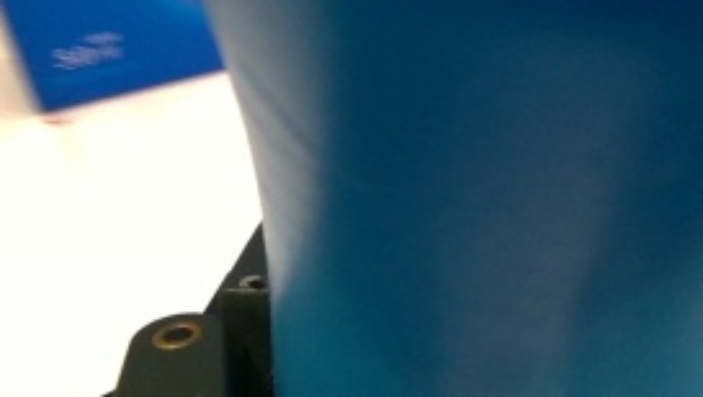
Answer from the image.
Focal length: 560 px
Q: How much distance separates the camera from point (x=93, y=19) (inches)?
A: About 12.6 inches.
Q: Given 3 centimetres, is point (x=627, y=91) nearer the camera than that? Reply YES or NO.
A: NO.
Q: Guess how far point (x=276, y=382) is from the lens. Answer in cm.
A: About 8.0 centimetres.
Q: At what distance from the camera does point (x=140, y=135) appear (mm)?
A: About 320 millimetres.
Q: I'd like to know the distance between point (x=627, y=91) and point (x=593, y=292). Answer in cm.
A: About 2.1 centimetres.
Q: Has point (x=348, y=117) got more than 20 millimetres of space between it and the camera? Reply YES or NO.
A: YES.
